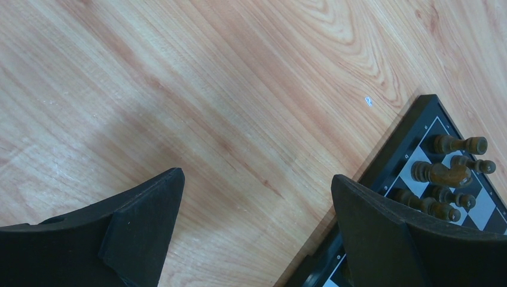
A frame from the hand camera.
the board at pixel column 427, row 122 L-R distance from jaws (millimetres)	right by 139
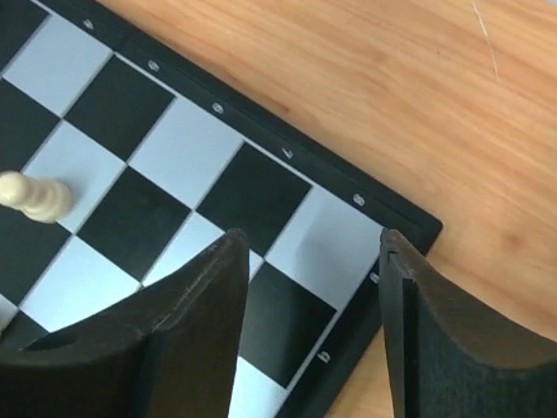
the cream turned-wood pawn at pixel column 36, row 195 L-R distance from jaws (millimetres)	left by 96
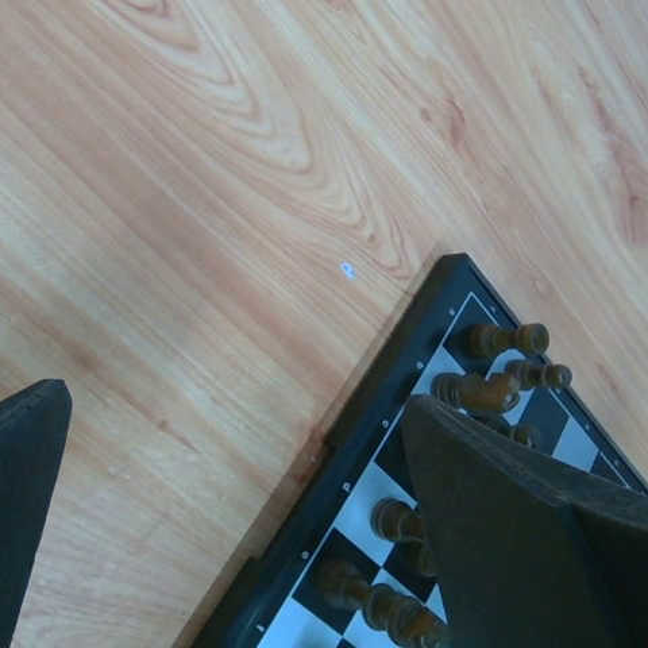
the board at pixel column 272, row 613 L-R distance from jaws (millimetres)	right by 14
